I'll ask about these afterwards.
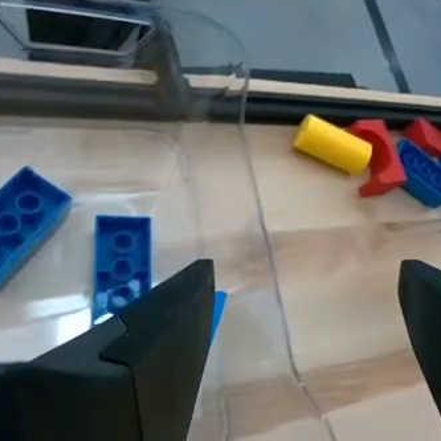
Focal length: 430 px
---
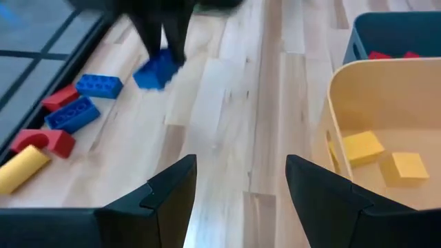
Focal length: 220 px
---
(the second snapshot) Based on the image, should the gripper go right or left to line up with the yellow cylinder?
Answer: left
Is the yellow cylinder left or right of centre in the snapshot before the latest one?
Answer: right
